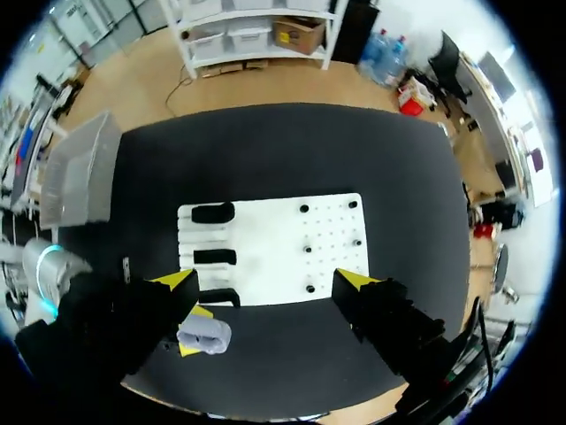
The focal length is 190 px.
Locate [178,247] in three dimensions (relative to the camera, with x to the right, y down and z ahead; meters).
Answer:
(-0.152, 0.066, 0.272)

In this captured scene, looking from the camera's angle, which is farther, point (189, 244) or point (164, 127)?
point (164, 127)

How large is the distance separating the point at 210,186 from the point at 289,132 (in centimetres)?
16.3

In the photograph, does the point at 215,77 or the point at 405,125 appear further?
the point at 215,77

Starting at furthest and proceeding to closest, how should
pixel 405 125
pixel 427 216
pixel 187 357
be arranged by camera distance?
pixel 405 125
pixel 427 216
pixel 187 357

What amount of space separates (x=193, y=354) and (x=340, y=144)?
18.12 inches

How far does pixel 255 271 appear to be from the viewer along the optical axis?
0.26m

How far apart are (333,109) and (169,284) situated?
0.38 m

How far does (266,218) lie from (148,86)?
2.01 metres

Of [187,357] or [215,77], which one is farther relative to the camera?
[215,77]

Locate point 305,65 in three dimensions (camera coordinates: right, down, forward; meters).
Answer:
(0.295, -1.246, 1.285)

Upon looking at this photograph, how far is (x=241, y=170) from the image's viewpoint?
295 mm

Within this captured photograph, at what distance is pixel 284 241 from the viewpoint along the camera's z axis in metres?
0.27

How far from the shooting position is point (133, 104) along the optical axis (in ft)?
4.06

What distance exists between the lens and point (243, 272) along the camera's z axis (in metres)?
0.26

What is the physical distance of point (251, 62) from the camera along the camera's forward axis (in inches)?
48.57

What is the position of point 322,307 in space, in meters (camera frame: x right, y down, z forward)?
(0.078, 0.157, 0.253)

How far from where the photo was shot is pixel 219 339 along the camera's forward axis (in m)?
0.12

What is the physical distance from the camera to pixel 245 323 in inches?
9.81

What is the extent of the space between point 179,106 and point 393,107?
1.79m

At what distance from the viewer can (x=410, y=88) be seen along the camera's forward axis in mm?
970

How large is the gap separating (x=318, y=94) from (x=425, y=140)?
1152 mm

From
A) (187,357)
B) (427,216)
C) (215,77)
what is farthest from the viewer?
(215,77)
